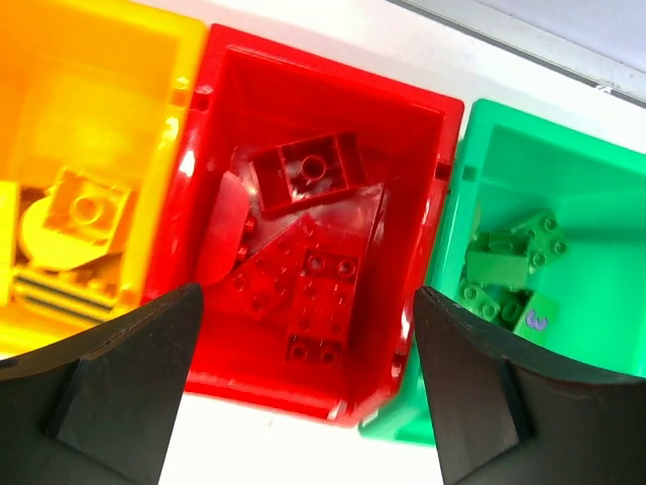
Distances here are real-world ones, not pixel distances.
The segment joining pixel (363, 126) and pixel (238, 194) has a length of 7.5 centimeters.
The camera sees pixel (94, 368) at a depth of 8.0 centimeters.
Of pixel (587, 399) and pixel (363, 126), the more distant from the viewpoint is pixel (363, 126).
Relative to the camera, pixel (238, 194) sits at a depth of 21.3 centimeters.
Pixel (602, 287) is at a depth of 21.7 centimeters.
Measured in 3D, the distance from pixel (69, 221) to pixel (94, 368) is 14.9 centimeters.
